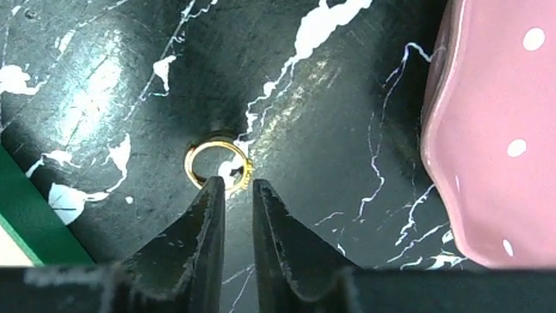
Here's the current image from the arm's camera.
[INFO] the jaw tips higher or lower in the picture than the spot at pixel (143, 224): Higher
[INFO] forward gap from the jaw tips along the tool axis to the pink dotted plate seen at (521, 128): 1 in
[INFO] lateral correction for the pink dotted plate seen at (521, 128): Right
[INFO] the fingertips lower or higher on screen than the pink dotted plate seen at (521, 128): Lower
